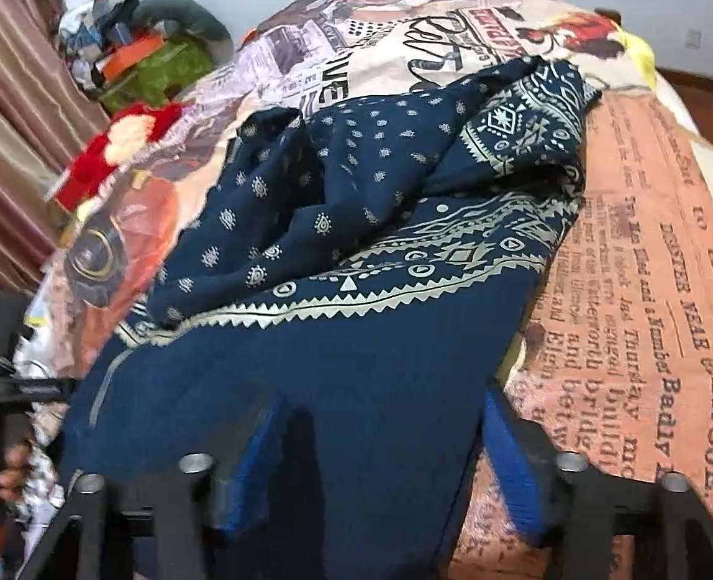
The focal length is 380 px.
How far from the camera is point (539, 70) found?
0.27m

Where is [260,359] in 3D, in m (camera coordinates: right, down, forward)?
(-0.040, 0.029, 0.154)

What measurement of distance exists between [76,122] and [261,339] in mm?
1984

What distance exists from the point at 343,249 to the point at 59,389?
0.25 meters

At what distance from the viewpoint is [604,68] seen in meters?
0.33

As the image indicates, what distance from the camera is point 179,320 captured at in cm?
19.3

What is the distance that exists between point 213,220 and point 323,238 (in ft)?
0.21

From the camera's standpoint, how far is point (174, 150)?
540mm

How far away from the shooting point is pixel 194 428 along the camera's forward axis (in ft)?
0.45

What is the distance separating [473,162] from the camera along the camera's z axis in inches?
10.14

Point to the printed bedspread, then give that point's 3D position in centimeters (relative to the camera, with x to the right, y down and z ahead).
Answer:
[674,265], at (17.2, -1.3, 15.4)

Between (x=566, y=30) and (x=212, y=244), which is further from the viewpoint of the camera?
(x=566, y=30)

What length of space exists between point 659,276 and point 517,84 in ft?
0.72

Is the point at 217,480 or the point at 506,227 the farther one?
the point at 506,227

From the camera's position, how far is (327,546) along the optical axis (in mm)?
95

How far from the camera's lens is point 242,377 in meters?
0.15

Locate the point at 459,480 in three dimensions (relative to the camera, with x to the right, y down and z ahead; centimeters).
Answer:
(3.0, 5.7, 10.0)

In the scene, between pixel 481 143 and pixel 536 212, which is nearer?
pixel 536 212
